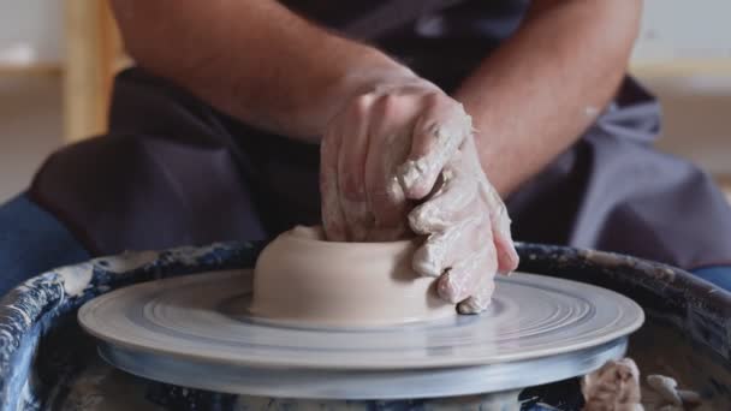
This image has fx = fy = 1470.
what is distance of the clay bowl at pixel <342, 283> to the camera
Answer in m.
Approx. 0.789 m.
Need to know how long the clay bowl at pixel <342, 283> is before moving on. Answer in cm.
Approx. 10.8 cm.
